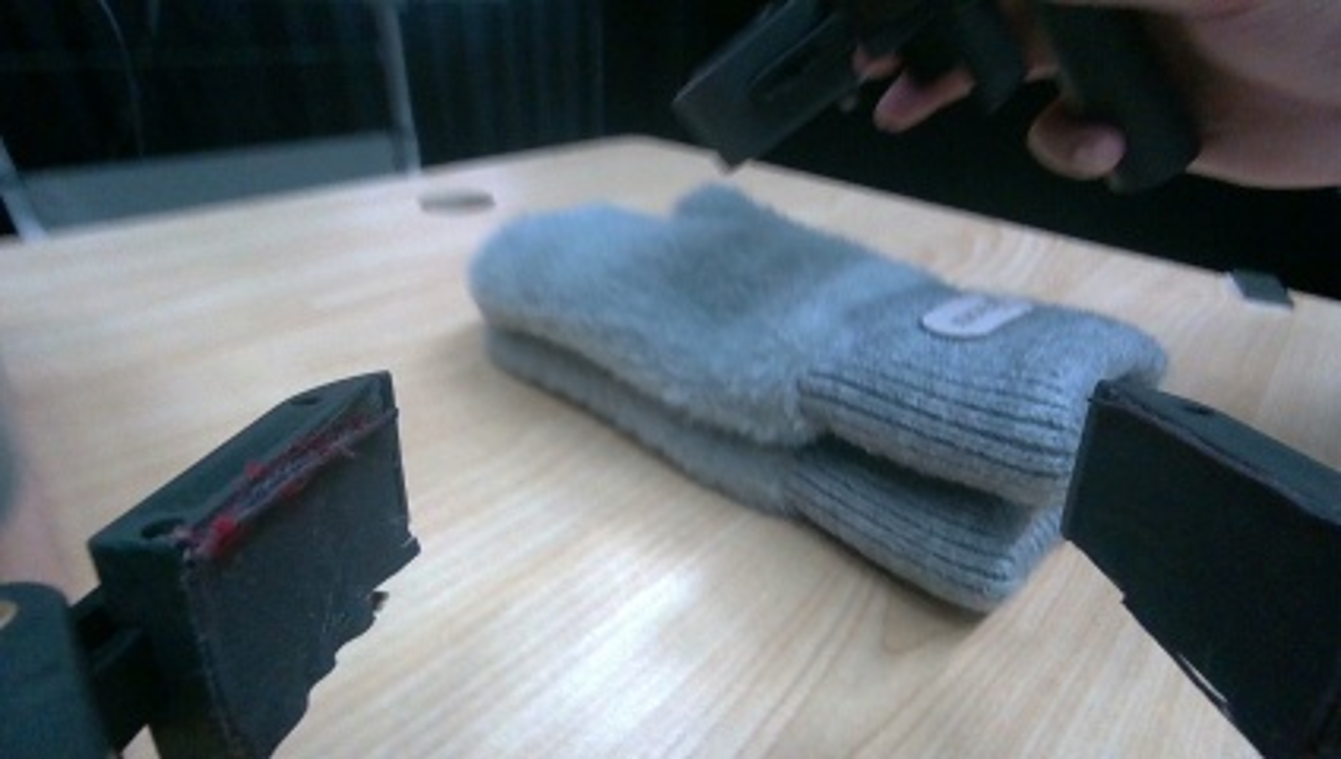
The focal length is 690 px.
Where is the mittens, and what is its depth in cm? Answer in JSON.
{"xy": [760, 339], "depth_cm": 19.3}
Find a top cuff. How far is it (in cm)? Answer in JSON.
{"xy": [975, 317], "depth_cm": 17.6}
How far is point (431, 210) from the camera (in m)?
0.449
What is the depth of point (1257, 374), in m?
0.288
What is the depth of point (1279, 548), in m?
0.064
